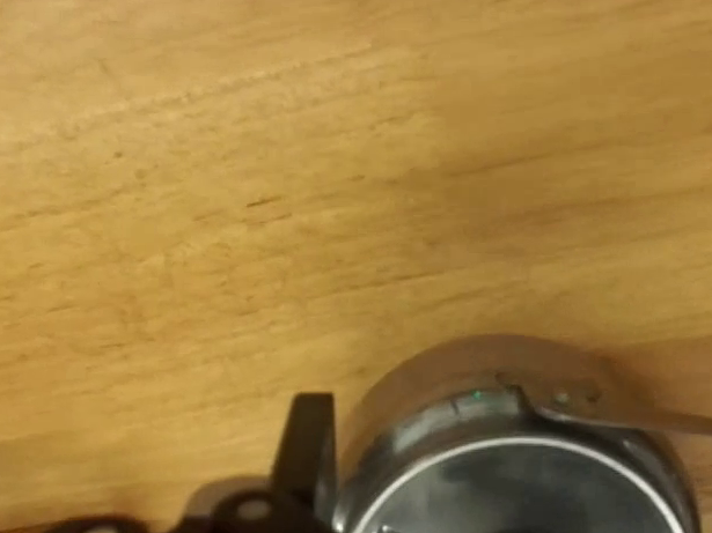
Q1. Kindly provide the distance between pixel x=591, y=191 and pixel x=398, y=109.
1) 7 cm
2) 13 cm
A1. 1

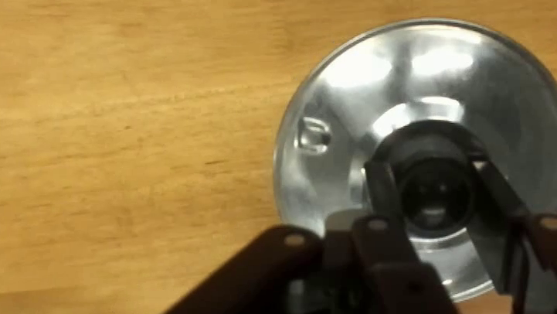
Q2. Kindly provide the distance between pixel x=465, y=152 and pixel x=545, y=136. Round it.
A2. 3 cm

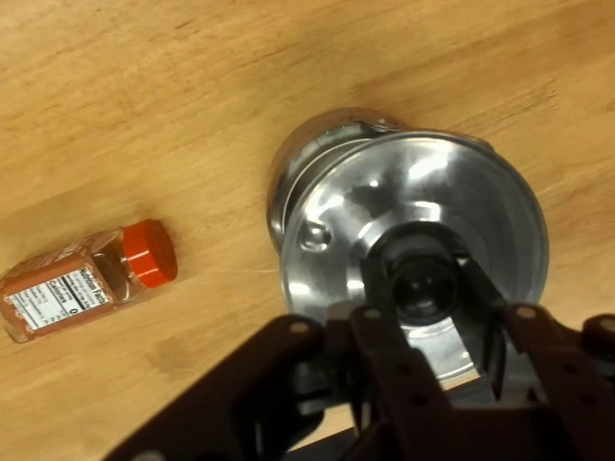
Q3. Kindly provide the distance between pixel x=419, y=451 and pixel x=270, y=26.
1) 15 cm
2) 29 cm
A3. 2

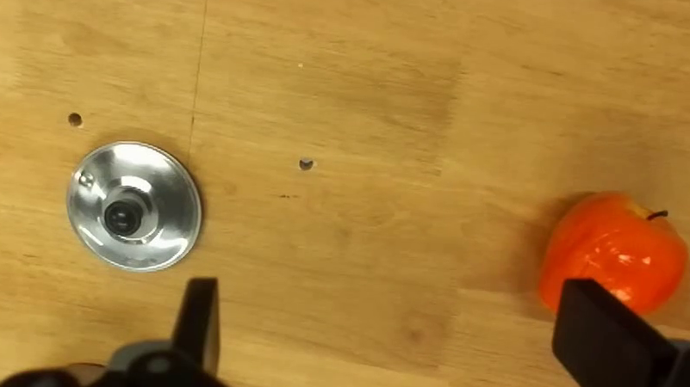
Q4. Kindly provide the distance between pixel x=531, y=25 and the table seen at x=345, y=246.
1) 18 cm
2) 9 cm
A4. 1

